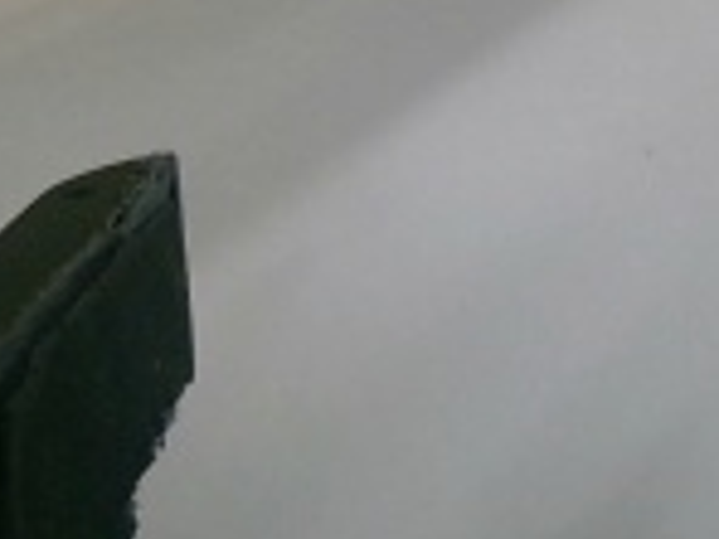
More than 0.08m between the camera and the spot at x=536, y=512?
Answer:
yes
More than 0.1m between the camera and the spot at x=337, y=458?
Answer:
yes
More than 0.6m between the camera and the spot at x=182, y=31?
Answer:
no
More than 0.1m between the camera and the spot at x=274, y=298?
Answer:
yes
